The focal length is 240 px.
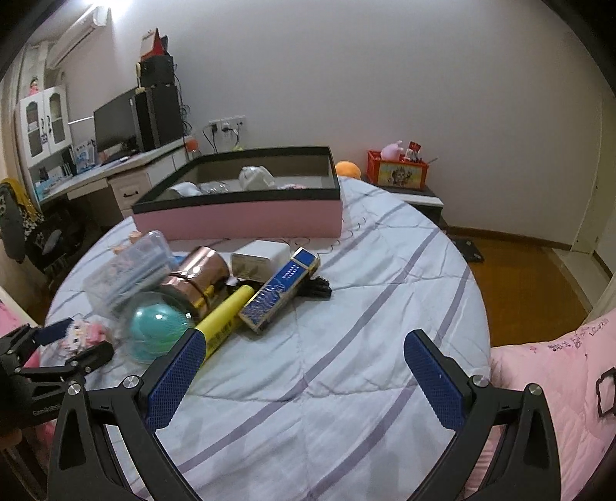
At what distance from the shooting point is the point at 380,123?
3.792 ft

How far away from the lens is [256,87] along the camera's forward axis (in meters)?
1.065

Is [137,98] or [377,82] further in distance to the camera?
[377,82]

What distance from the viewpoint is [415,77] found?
0.935 meters

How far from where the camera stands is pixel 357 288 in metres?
0.202

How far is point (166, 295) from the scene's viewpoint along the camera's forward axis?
0.541 ft

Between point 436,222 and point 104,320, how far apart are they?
1352 mm

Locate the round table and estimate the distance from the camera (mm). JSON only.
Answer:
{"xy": [366, 347], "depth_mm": 156}

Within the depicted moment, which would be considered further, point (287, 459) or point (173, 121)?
point (173, 121)

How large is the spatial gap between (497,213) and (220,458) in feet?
6.949

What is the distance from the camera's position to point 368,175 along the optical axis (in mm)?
1303

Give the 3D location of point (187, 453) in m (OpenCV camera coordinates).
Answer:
(-0.069, 0.113, 0.095)

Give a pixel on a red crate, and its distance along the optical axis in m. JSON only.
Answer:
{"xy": [397, 174], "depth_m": 1.144}

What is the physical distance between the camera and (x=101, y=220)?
5.806ft

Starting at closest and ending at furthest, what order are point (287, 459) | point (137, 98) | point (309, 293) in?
1. point (287, 459)
2. point (309, 293)
3. point (137, 98)

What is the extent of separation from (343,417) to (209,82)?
160.6cm

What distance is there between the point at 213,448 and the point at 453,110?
1.701 m

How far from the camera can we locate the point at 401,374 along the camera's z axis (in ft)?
0.448

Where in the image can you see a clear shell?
(156, 332)

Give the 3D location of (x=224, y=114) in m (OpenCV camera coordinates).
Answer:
(-0.477, -0.903, 1.172)
